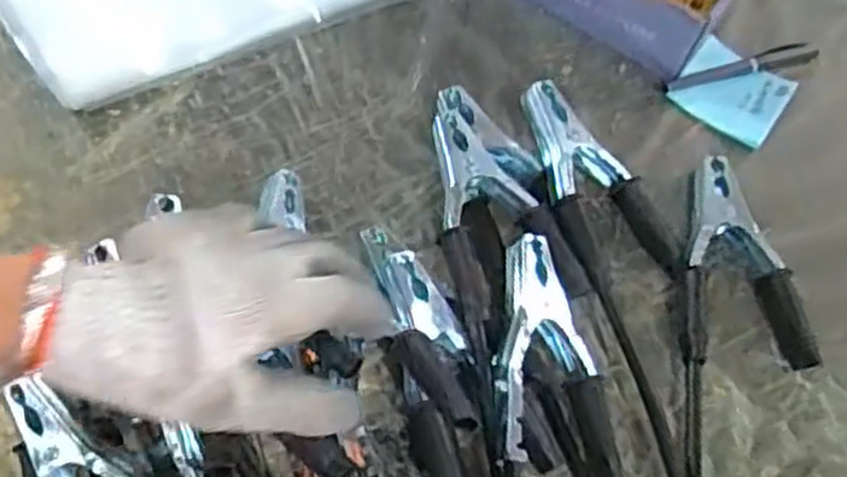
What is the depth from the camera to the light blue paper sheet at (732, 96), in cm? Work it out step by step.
Edges: (687, 63), (779, 120)
Real size across the view ~ 8.1 cm
Size in the image = sqrt((779 - 687)**2 + (120 - 63)**2) = 108 px
Focal length ~ 820 px
Distance = focal length * real size / size in the image = 820 * 8.1 / 108 = 61.5 cm
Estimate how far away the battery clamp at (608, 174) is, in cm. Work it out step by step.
Edges: (544, 80), (671, 281)
Real size across the view ~ 15.9 cm
Size in the image = sqrt((671 - 544)**2 + (281 - 80)**2) = 238 px
Distance = focal length * real size / size in the image = 820 * 15.9 / 238 = 54.8 cm
